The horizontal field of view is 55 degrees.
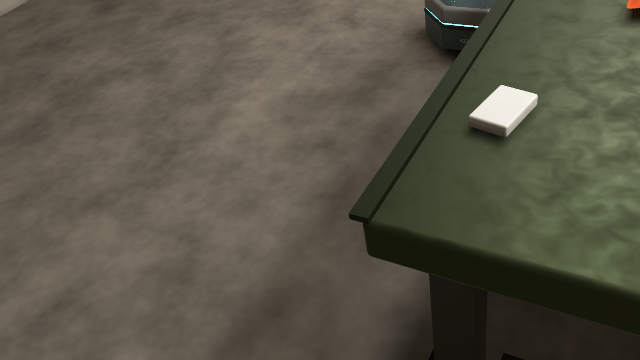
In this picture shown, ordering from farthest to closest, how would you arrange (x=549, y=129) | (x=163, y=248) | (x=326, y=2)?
(x=326, y=2) > (x=163, y=248) > (x=549, y=129)

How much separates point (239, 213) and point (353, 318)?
2.395 feet

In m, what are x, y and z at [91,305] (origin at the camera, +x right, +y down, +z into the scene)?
(-0.836, 0.459, 2.227)

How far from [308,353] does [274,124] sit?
52.10 inches

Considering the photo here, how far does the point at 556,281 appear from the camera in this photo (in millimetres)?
981

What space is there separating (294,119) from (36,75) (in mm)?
1869

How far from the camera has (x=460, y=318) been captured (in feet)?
4.498

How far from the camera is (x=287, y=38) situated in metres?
3.632

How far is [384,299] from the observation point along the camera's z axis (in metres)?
2.040

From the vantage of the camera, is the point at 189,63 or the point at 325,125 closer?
the point at 325,125

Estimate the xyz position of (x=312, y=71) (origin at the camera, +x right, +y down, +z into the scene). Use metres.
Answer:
(-0.040, -0.585, 3.284)

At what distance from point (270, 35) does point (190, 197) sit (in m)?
1.463

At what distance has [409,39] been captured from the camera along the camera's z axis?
3388 mm

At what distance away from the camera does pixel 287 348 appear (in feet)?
6.402

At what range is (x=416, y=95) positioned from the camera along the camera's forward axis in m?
2.949

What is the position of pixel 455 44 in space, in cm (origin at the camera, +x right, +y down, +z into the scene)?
(69.7, -69.7, 313.4)

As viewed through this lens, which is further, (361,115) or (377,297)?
(361,115)

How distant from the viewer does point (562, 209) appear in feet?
3.535

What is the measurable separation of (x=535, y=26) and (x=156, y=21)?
312.2 cm

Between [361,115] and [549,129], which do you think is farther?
[361,115]

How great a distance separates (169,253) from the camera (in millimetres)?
2373

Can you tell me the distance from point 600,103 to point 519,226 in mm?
418

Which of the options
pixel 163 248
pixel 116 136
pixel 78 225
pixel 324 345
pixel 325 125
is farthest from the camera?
pixel 116 136
